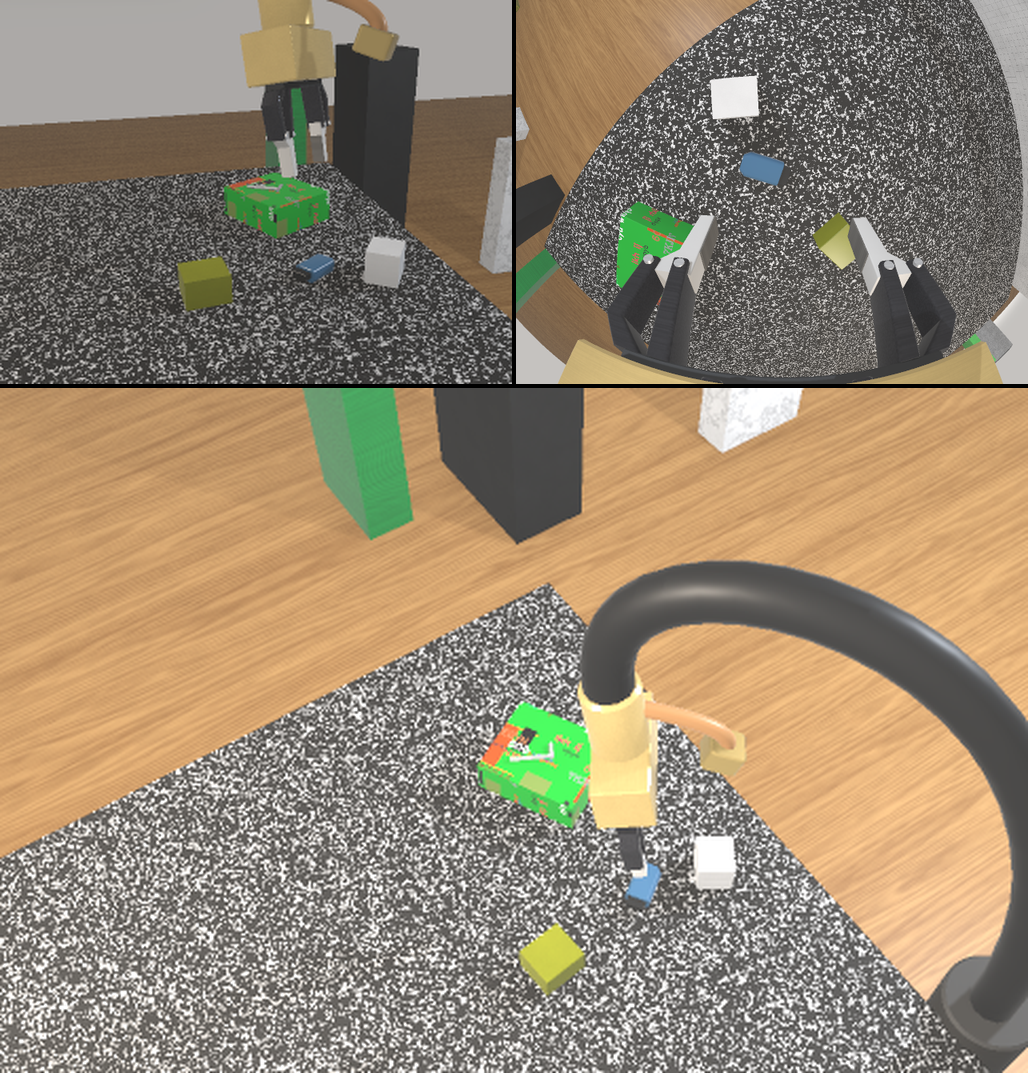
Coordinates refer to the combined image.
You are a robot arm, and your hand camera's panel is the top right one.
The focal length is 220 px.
What forward advance puts the fingertips level with the box at x=647, y=237? Give it in centimetres. No need to be exact. About 5cm.
Are my fingertips within 20cm of the block at x=734, y=98? Yes.
How much more must the gripper move forward for its fingers to be level with the plug? Give it in centimetres. No need to be exact. About 10cm.
The gripper must shift which way to line up with the plug, left or right? Left.
What's the left-right and up-down distance between where the gripper is pointing and the box at x=647, y=237? Give it in centimetres. No need to be exact. Left by 14cm and down by 6cm.
